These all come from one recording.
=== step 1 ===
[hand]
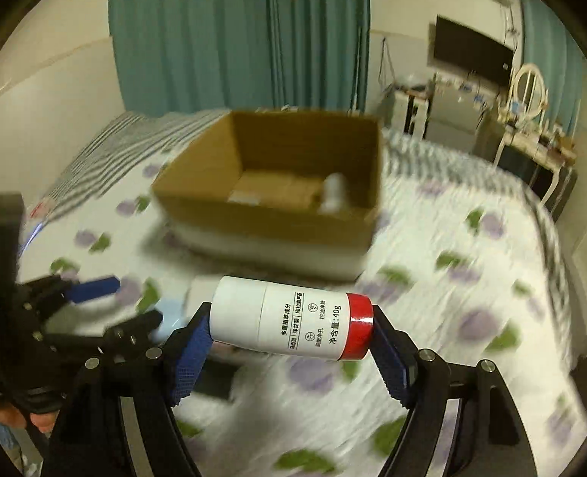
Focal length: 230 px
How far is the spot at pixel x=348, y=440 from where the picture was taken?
0.13m.
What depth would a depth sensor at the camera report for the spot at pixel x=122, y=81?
0.69m.
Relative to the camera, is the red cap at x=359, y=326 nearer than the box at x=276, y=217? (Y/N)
Y.
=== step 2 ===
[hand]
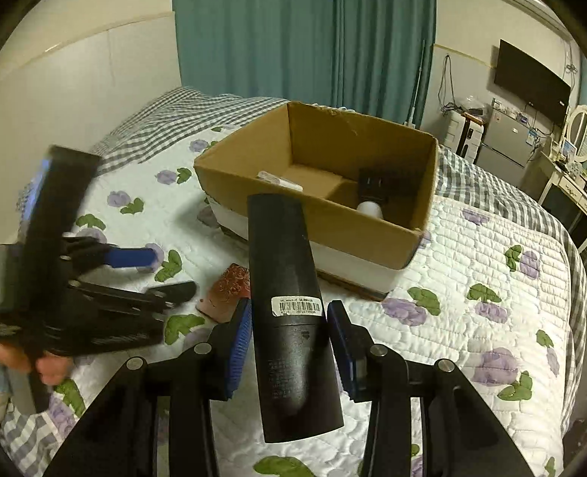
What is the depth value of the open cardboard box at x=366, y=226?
0.15m.
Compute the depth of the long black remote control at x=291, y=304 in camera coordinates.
0.11m.
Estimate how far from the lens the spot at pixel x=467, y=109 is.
1.11m.
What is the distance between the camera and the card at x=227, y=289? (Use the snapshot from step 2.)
0.24m.
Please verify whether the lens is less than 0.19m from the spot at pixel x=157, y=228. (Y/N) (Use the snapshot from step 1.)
N.
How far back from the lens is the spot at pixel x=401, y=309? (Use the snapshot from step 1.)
0.21m.
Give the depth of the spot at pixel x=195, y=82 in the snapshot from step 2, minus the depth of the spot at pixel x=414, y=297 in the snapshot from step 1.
0.75m.
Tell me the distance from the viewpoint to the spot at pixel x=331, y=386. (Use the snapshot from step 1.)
0.17m.
